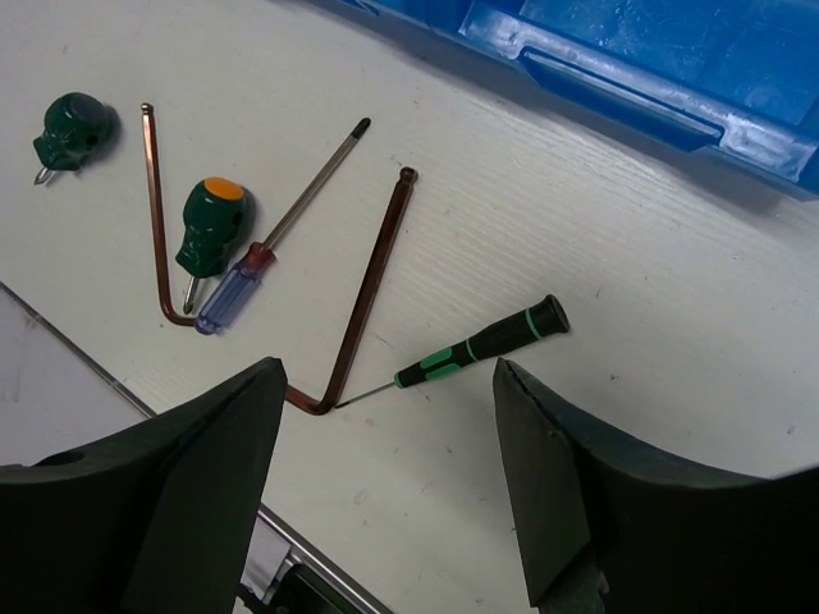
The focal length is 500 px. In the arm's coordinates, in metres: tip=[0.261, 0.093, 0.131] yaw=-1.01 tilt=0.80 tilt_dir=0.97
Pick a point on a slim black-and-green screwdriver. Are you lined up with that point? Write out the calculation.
Slim black-and-green screwdriver: at (493, 338)
Where the gripper would land, going straight down: (487, 311)
Error right in the picture ≈ 0.006 m
Error up in the picture ≈ -0.011 m
Picture right, in the arm's axes = (cos(yaw), sin(yaw)) = (cos(-1.01), sin(-1.01)) = (0.532, -0.847)
Picture up, in the arm's axes = (-sin(yaw), cos(yaw)) = (0.847, 0.532)
Move = error right · picture right + error up · picture up = 0.006 · (0.532, -0.847) + (-0.011) · (0.847, 0.532) = (-0.006, -0.011) m
New position = tip + move = (0.261, 0.093) + (-0.006, -0.011) = (0.255, 0.082) m
Distance to move = √((-0.006)² + (-0.011)²) = 0.013 m
Lined up (within 0.02 m)? 0.013 < 0.02, so yes
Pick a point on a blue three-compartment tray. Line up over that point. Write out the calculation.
Blue three-compartment tray: at (666, 90)
Where the gripper would land, going straight down: (487, 311)
Error right in the picture ≈ 0.073 m
Error up in the picture ≈ 0.090 m
Picture right, in the arm's axes = (cos(yaw), sin(yaw)) = (cos(-1.01), sin(-1.01)) = (0.532, -0.847)
Picture up, in the arm's axes = (-sin(yaw), cos(yaw)) = (0.847, 0.532)
Move = error right · picture right + error up · picture up = 0.073 · (0.532, -0.847) + 0.090 · (0.847, 0.532) = (0.115, -0.014) m
New position = tip + move = (0.261, 0.093) + (0.115, -0.014) = (0.376, 0.079) m
Distance to move = √(0.115² + (-0.014)²) = 0.116 m
Lined up to begin with (within 0.02 m)? 0.116 ≥ 0.02, so no
